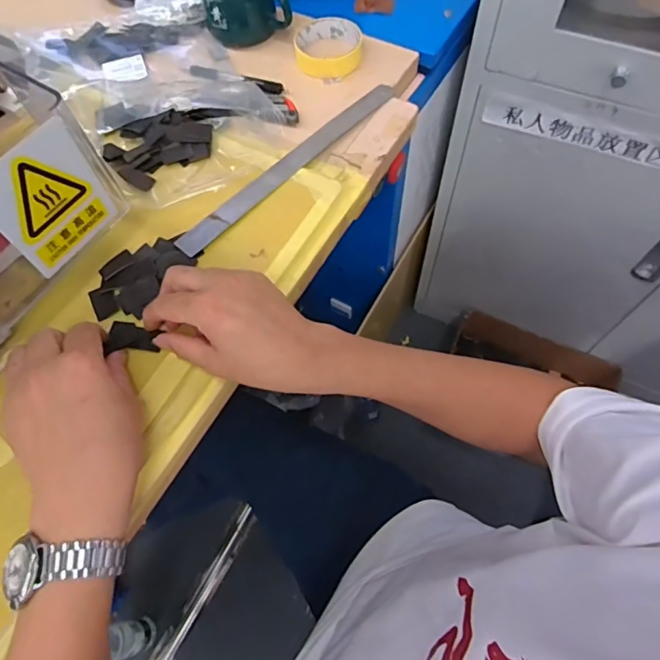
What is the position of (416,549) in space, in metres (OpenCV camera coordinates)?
(0.092, 0.234, 0.513)

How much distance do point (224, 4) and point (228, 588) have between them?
42.63 inches

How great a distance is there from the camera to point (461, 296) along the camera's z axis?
1185mm

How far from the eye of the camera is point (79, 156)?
0.35m

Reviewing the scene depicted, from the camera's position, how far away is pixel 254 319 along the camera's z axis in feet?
1.21

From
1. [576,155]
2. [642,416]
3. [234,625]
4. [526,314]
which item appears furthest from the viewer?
[526,314]

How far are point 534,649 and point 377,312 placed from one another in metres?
1.13

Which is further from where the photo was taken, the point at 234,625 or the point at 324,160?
the point at 234,625

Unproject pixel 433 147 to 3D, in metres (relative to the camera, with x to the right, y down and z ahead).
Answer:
(0.177, -0.312, 0.824)

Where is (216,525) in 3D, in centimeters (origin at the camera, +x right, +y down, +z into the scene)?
(-26.8, 46.1, 113.6)

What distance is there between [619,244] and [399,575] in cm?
69.2

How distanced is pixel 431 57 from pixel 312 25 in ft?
0.52

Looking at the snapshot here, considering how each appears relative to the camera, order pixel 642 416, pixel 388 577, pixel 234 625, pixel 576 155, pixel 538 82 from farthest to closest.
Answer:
pixel 234 625 > pixel 576 155 > pixel 538 82 > pixel 388 577 > pixel 642 416

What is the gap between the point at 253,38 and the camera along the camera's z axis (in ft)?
2.06

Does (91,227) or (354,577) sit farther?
(354,577)

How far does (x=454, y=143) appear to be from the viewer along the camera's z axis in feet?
2.65

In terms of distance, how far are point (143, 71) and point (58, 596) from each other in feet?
1.90

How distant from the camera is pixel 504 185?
846 mm

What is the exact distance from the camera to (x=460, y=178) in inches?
34.24

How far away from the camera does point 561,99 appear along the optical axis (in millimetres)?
667

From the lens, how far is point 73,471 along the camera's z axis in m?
0.31

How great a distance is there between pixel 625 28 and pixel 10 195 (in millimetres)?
719

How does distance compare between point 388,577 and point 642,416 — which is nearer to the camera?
point 642,416
